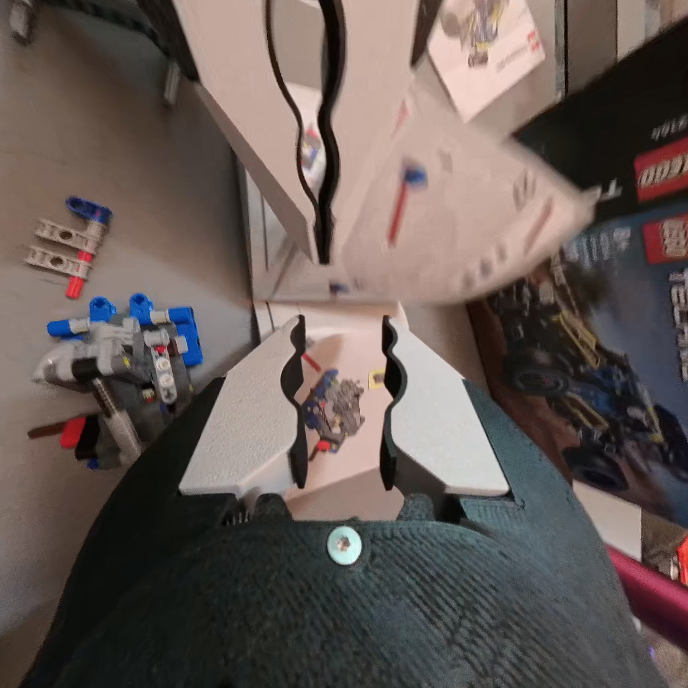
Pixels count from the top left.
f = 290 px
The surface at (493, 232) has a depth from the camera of 13.2 centimeters.
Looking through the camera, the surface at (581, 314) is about 17.5 centimeters away.
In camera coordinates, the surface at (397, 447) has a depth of 7.1 centimeters.
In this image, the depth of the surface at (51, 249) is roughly 14.1 centimeters.
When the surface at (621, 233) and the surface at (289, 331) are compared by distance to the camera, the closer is the surface at (289, 331).
